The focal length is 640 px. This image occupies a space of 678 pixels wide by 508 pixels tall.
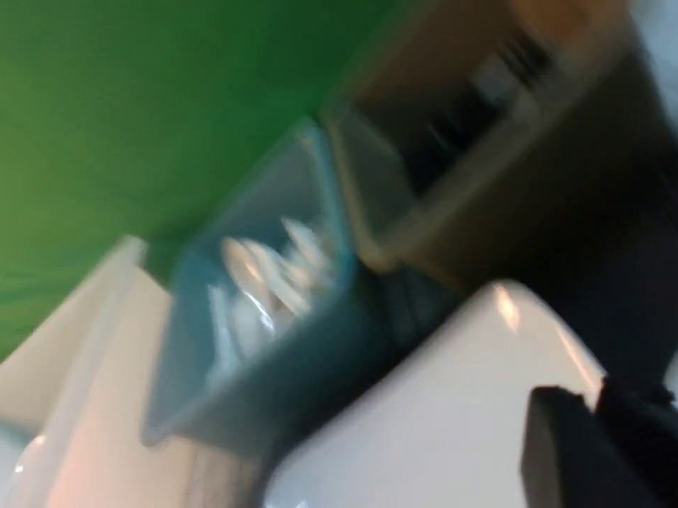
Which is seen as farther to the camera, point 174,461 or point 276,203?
point 276,203

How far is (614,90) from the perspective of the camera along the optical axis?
36.1 centimetres

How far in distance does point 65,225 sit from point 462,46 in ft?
1.54

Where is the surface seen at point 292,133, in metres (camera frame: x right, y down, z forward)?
(-0.049, -0.125, 0.669)

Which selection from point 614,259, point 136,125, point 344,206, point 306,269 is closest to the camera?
point 614,259

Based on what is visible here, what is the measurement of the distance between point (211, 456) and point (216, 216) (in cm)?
25.2

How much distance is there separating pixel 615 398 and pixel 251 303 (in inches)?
22.16

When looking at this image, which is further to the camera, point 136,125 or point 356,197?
point 136,125

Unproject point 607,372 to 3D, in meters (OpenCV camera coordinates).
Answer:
(0.161, 0.071, 0.383)

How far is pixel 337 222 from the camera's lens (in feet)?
1.60

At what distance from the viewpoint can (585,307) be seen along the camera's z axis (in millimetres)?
425

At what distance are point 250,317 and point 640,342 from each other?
1.207 ft

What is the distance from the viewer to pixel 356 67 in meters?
0.64

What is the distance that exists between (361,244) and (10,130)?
0.43 meters

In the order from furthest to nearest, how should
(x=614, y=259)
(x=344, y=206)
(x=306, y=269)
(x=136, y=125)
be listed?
(x=136, y=125), (x=306, y=269), (x=344, y=206), (x=614, y=259)

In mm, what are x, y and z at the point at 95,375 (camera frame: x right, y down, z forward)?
(-206, 103, 545)

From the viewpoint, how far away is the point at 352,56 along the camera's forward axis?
0.63m

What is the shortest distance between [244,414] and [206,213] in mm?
300

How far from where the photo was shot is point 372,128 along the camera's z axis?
0.63m

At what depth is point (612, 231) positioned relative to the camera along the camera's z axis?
0.42 meters

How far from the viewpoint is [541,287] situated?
1.441 feet

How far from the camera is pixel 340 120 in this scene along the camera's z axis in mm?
589

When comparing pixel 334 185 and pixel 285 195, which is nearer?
pixel 334 185
